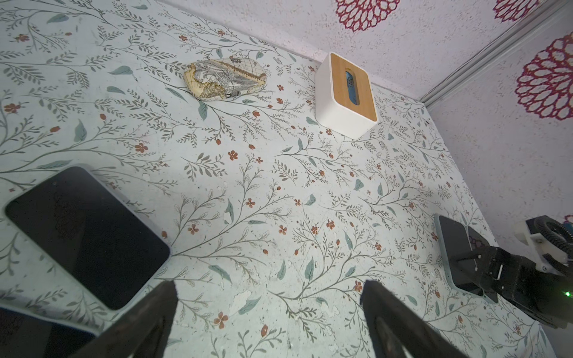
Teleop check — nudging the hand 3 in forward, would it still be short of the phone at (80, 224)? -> yes
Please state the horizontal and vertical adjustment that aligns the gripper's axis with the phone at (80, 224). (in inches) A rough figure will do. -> left: 8 in, then down: 2 in
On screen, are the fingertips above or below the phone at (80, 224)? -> below
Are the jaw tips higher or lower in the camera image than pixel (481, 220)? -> lower
